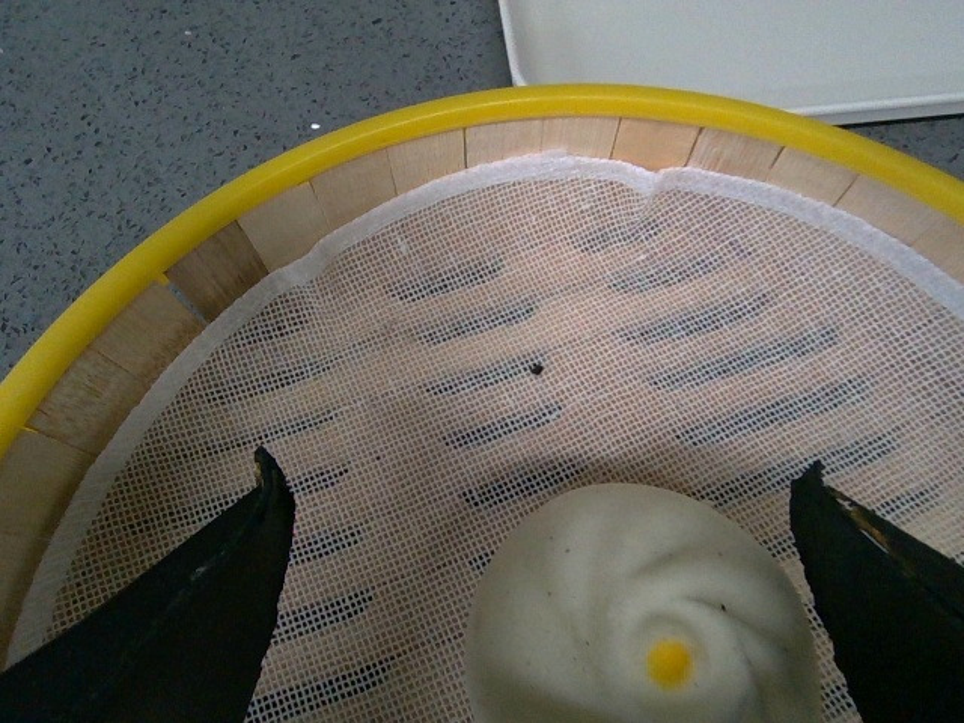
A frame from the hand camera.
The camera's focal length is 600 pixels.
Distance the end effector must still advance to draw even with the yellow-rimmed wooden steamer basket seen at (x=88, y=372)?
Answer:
2.0 cm
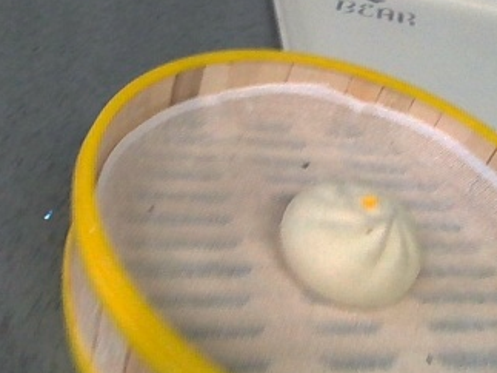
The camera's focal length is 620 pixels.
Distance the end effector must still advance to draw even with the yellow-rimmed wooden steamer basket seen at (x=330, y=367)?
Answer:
6.6 cm
